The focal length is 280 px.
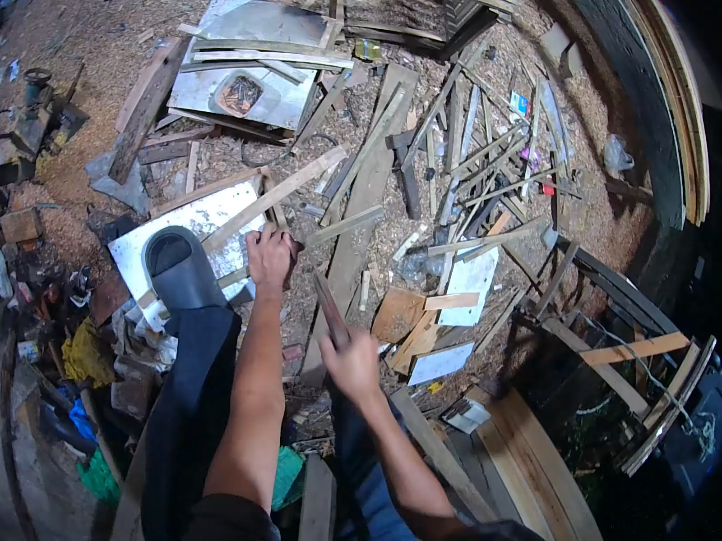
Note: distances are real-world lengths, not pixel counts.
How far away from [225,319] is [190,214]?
0.680ft

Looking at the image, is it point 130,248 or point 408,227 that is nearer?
point 130,248

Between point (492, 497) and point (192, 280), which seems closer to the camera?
point (192, 280)

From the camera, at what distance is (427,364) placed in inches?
44.15

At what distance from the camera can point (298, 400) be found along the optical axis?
3.642 feet

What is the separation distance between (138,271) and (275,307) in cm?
31.0

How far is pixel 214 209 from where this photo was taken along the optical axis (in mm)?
440

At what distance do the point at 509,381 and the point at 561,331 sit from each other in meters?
0.670

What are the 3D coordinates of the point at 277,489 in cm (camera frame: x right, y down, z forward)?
(-40.7, 118.4, 110.2)

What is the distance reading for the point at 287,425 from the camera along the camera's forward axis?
3.707 feet

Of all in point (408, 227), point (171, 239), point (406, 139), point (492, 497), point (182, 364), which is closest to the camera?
point (182, 364)

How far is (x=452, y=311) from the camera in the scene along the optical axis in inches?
40.53

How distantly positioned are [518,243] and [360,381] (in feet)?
3.135

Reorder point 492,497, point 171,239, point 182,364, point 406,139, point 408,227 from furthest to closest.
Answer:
point 492,497 > point 408,227 > point 406,139 > point 171,239 > point 182,364

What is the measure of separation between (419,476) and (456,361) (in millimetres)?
1005

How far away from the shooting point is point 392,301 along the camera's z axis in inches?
38.86

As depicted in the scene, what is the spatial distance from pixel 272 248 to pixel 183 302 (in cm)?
18.2

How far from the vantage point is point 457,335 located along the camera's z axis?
1.176 metres

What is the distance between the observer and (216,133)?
0.639 metres

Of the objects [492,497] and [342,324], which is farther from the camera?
[492,497]

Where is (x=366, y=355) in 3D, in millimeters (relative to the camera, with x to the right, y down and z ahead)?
(9, 114, 361)

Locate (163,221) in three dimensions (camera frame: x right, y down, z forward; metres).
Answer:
(-0.364, -0.094, 0.417)

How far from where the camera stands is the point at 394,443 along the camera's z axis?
12.23 inches
